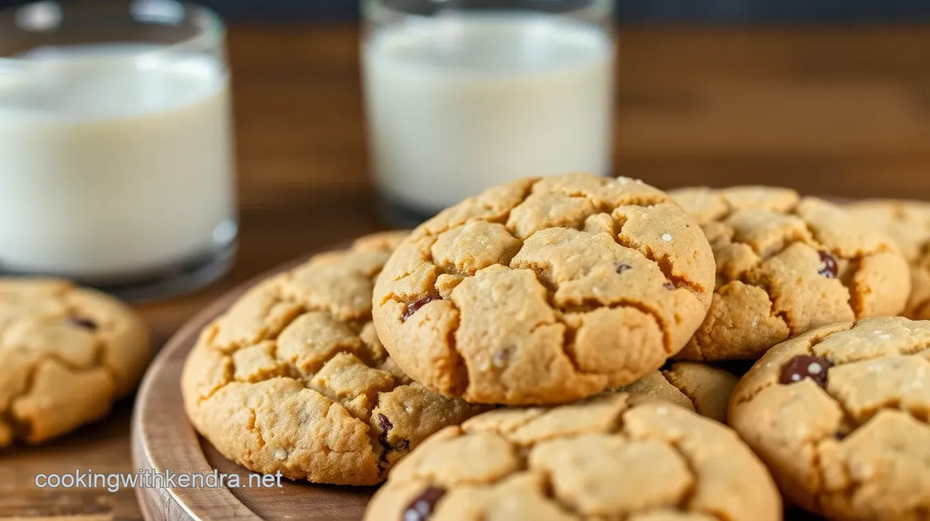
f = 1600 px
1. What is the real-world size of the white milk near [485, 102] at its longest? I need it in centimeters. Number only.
8.3
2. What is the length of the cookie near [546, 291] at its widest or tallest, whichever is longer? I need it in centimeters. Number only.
7.2
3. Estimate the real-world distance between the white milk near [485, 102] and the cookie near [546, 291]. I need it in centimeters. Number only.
19.9
